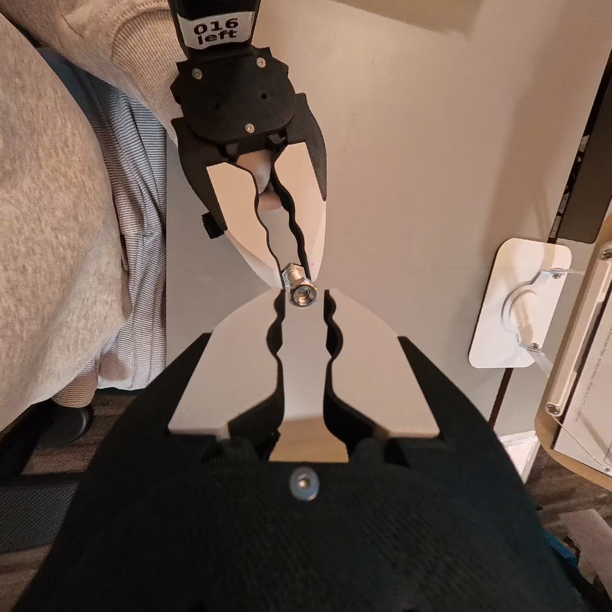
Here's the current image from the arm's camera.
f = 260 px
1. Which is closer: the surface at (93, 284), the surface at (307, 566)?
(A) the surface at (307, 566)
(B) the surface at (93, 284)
(A) the surface at (307, 566)
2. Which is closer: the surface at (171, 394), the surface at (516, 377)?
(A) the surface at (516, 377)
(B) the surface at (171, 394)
(B) the surface at (171, 394)
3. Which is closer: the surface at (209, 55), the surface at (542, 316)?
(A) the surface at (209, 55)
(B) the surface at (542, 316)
(A) the surface at (209, 55)
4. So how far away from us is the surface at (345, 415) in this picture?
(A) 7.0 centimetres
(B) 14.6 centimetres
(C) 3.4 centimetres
(A) 7.0 centimetres
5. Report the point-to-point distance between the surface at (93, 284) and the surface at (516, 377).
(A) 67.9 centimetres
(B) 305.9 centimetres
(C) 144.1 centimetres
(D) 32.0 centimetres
(A) 67.9 centimetres
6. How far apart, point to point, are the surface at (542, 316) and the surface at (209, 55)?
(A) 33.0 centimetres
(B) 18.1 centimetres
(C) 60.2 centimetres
(C) 60.2 centimetres
